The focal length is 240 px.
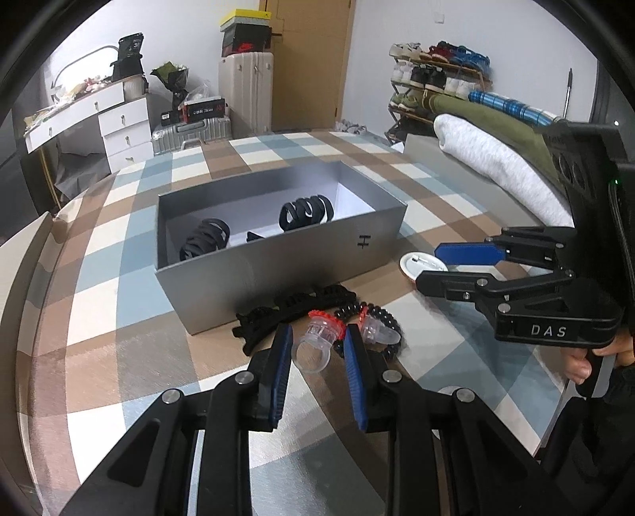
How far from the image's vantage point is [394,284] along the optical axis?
208 millimetres

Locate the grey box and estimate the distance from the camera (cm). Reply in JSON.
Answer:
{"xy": [278, 254], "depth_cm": 14.6}

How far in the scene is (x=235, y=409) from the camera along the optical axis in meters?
0.061

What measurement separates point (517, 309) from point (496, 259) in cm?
8.0

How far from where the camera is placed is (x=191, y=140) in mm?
1091

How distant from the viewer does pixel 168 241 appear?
0.173 metres

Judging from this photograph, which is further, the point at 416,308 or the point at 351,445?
the point at 416,308

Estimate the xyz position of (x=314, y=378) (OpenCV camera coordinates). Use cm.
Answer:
(-0.2, 6.8, 14.4)

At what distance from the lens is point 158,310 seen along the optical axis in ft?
0.535

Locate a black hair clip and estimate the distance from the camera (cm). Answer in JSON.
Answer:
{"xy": [293, 309], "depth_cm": 16.7}

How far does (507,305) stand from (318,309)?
126 millimetres

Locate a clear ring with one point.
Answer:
[315,343]

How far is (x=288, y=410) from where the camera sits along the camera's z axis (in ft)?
0.419

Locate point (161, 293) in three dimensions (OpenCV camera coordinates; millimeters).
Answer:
(-131, 19, 175)

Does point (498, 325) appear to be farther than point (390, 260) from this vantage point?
No

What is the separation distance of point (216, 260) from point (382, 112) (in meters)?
2.161

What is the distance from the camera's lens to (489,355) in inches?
6.30

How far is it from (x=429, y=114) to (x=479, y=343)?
62.49 inches

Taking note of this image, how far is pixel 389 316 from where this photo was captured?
0.174m

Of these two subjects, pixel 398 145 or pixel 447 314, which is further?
pixel 398 145
